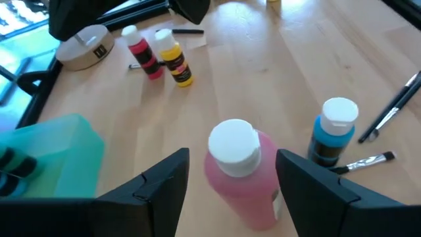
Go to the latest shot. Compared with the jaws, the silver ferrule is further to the right in the image.
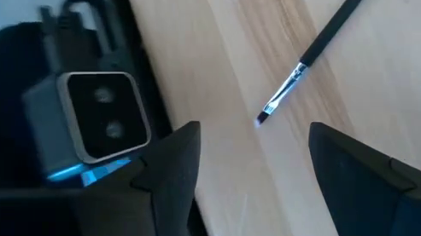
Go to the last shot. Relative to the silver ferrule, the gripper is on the left.
